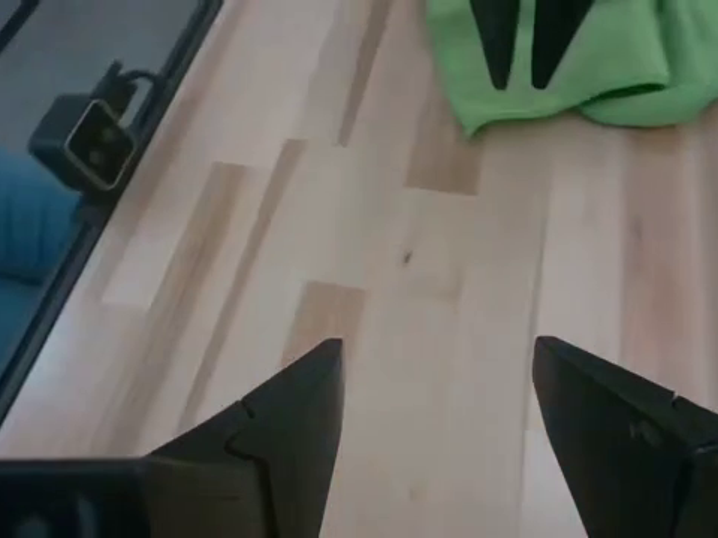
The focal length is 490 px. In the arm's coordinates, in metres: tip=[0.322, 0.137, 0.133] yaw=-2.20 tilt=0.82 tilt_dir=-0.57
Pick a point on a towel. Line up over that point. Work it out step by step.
Towel: pixel (615, 60)
Where the gripper would land: (431, 439)
Offset right in the image ≈ 0.125 m
Offset up in the image ≈ 0.228 m
Image right, in the arm's axes = (cos(yaw), sin(yaw)) = (cos(-2.20), sin(-2.20)) = (-0.589, -0.808)
Image up, in the arm's axes = (-sin(yaw), cos(yaw)) = (0.808, -0.589)
Move = offset right · image right + offset up · image up = 0.125 · (-0.589, -0.808) + 0.228 · (0.808, -0.589) = (0.111, -0.235) m
Target = tip + move = (0.322, 0.137) + (0.111, -0.235) = (0.433, -0.098) m
Distance to move = √(0.111² + (-0.235)²) = 0.260 m
Lined up to begin with (within 0.02 m)? 0.260 ≥ 0.02, so no
